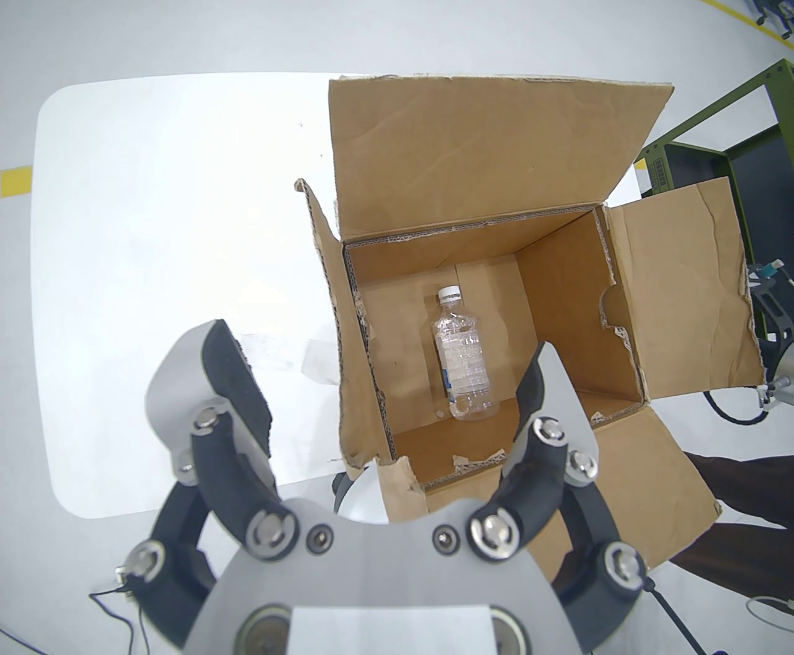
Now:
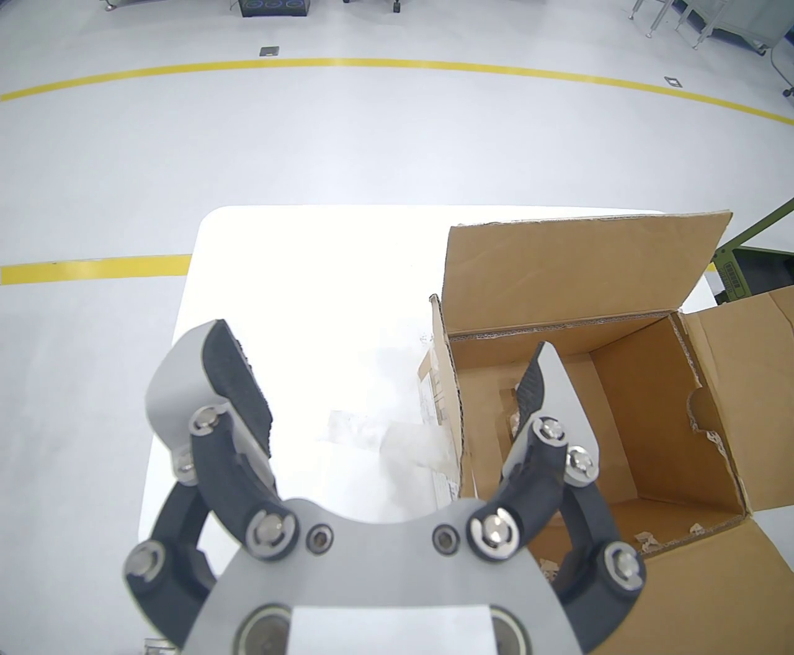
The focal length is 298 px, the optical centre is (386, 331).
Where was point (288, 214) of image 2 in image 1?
[152, 89]
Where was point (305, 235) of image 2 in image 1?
[179, 117]
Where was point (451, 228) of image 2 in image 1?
[331, 83]
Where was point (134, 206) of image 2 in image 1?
out of view
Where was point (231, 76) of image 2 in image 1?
out of view
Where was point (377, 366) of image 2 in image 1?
[289, 280]
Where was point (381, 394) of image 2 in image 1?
[297, 311]
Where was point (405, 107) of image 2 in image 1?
out of view
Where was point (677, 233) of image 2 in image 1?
[612, 107]
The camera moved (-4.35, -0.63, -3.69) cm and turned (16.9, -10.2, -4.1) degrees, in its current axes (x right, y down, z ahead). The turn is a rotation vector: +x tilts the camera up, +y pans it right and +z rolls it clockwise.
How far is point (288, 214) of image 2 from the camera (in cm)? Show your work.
In image 1: (152, 89)
Lens distortion: too large to triangulate
Estimated depth ≈ 56.0 cm
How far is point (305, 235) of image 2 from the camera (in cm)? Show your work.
In image 1: (179, 117)
Lens distortion: too large to triangulate
Estimated depth ≈ 54.6 cm
